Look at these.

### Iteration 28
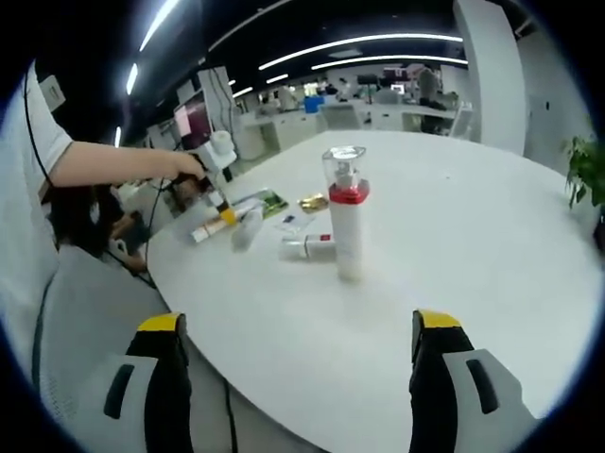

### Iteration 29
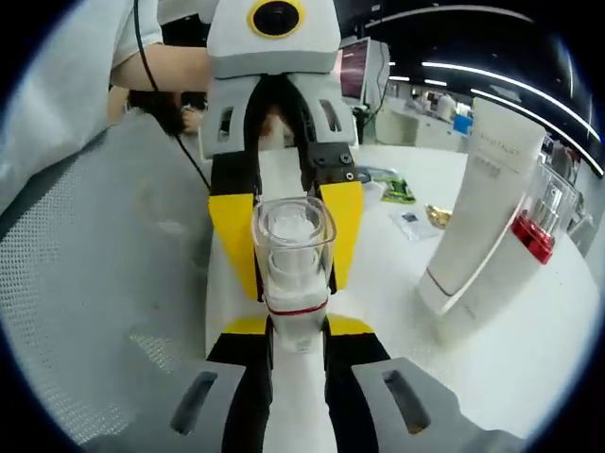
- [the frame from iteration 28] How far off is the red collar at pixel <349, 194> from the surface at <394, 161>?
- 486 mm
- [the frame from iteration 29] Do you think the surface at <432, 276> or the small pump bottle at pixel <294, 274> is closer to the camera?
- the small pump bottle at pixel <294, 274>
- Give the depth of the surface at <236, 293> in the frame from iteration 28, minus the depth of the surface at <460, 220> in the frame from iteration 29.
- 166 mm
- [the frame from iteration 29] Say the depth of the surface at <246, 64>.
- 85 mm
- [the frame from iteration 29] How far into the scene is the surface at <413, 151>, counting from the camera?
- 608 mm
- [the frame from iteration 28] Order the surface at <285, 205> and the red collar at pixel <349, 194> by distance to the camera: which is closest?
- the red collar at pixel <349, 194>
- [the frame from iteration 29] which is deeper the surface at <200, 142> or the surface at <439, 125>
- the surface at <439, 125>
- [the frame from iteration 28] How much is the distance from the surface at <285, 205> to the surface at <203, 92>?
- 504 mm
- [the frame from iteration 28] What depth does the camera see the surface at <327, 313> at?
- 227 mm
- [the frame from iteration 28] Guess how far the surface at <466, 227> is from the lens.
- 271 mm
